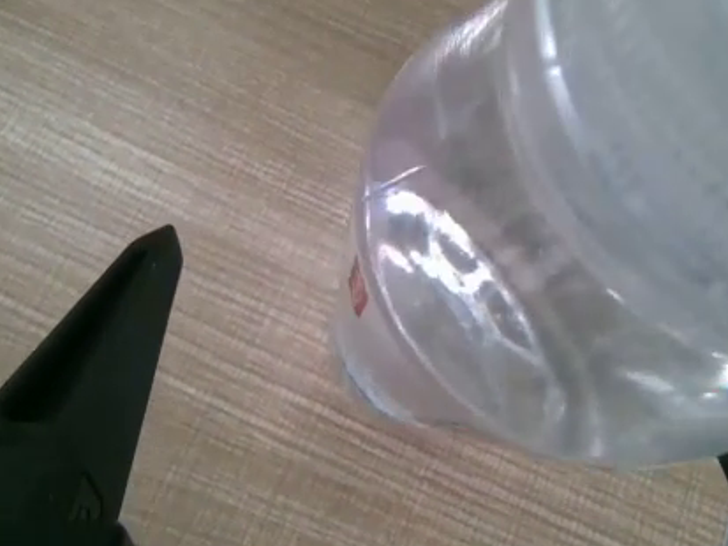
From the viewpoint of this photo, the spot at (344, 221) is 0.231 metres away.
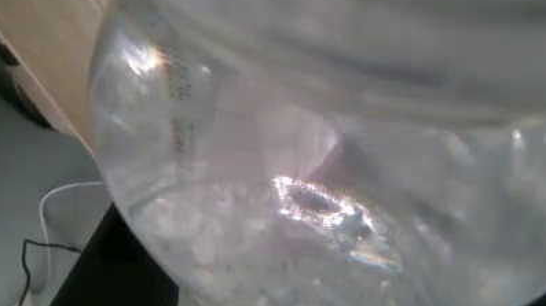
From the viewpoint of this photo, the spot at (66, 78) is 0.385 metres away.
